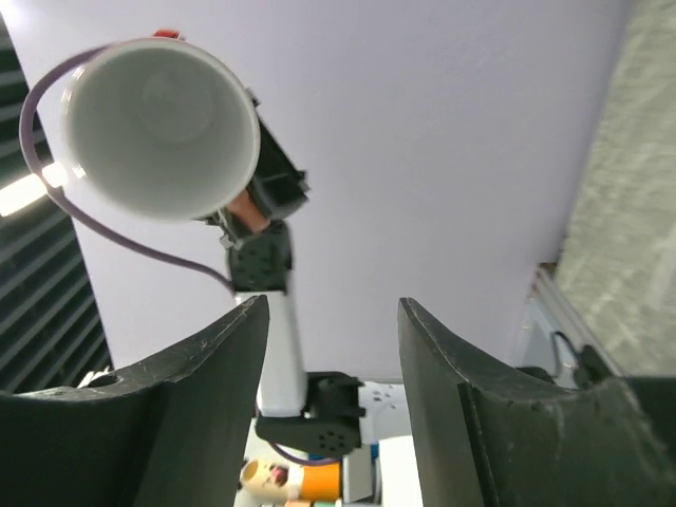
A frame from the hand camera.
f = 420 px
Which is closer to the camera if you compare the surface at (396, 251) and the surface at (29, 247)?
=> the surface at (396, 251)
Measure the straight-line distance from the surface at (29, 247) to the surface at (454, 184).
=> about 112.3 inches
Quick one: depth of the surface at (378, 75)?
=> about 24.4 inches
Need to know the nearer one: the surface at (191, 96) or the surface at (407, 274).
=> the surface at (191, 96)
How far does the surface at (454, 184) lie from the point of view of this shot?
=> about 27.5 inches
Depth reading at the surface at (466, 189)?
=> about 27.7 inches
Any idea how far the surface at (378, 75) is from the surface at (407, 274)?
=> about 14.0 inches
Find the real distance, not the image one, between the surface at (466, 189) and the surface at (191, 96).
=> about 21.3 inches
